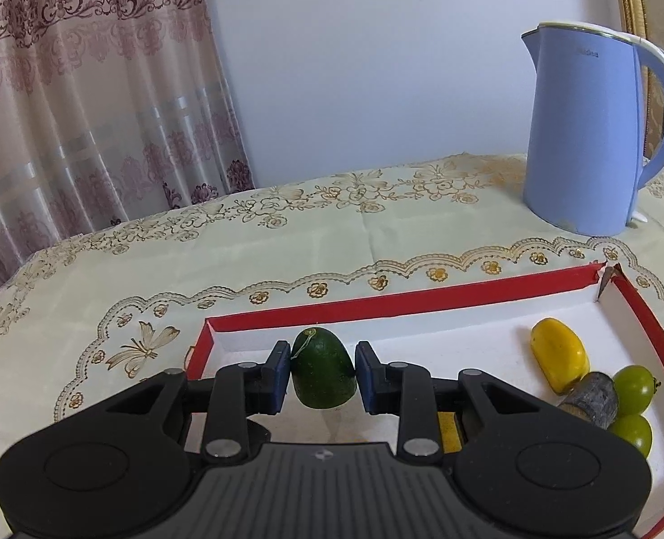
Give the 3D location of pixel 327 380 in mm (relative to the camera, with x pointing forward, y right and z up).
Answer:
(138, -2, -47)

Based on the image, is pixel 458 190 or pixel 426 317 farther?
pixel 458 190

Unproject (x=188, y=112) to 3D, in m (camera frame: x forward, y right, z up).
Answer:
(0.974, -0.479, 0.530)

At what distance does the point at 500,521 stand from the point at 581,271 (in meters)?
0.239

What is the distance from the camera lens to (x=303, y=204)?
0.439m

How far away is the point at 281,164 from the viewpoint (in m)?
1.187

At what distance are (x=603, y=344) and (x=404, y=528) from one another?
23.7cm

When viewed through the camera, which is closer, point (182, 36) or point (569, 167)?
point (569, 167)

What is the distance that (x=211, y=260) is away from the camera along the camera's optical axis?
36.0 centimetres

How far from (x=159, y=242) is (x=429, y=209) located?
35.6 cm

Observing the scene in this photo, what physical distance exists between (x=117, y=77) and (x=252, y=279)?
83.5 cm

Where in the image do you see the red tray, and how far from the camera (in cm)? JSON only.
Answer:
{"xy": [398, 301], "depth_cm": 22.2}

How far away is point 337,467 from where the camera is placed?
5.7cm

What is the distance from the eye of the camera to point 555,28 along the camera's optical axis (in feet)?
0.710

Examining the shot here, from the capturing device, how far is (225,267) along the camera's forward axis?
0.345 metres

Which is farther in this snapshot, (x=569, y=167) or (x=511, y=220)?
(x=511, y=220)

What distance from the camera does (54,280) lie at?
0.392 meters

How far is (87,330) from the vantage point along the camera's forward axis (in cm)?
29.1
